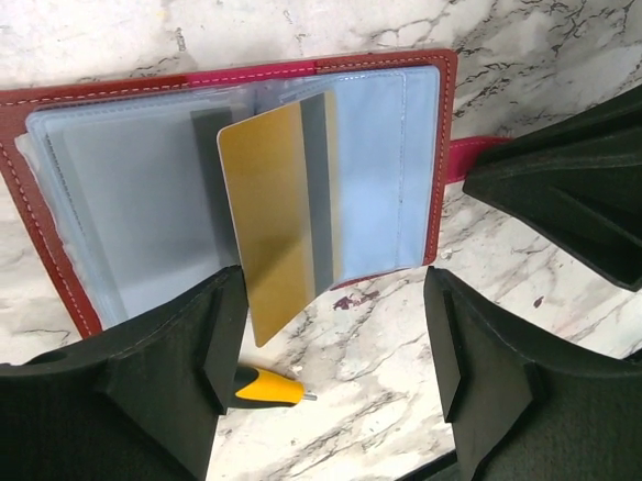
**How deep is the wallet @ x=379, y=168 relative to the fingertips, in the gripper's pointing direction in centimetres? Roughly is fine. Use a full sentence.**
To be level with the wallet @ x=379, y=168, the gripper must still advance 5 centimeters.

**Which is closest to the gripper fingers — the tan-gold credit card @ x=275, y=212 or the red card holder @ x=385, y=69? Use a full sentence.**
Of the two candidates, the tan-gold credit card @ x=275, y=212 and the red card holder @ x=385, y=69, the one nearest the TCP is the tan-gold credit card.

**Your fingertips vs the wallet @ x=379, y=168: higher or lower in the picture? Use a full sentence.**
In the picture, the fingertips appear lower than the wallet @ x=379, y=168.

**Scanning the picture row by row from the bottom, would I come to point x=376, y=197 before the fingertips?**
No.

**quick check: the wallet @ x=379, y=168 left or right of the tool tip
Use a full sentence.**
Horizontally, the wallet @ x=379, y=168 is offset from the gripper to the right.

